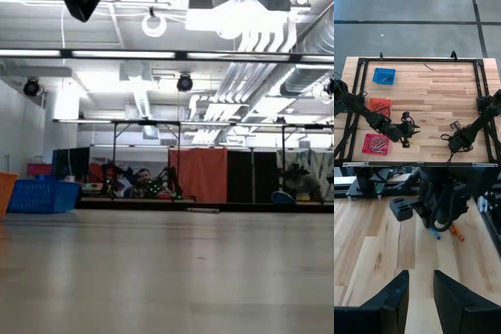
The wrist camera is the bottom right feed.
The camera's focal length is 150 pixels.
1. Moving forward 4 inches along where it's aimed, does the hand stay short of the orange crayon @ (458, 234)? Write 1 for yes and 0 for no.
1
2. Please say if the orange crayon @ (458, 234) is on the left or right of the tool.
Right, that's it.
